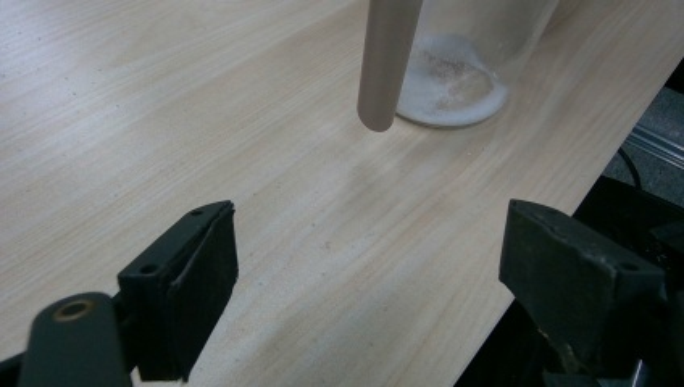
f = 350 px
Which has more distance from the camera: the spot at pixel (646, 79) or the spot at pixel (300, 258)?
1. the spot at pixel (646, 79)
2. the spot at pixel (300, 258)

1

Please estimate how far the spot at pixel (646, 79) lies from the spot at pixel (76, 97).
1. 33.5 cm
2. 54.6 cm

1

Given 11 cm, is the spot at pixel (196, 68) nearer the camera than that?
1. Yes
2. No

2

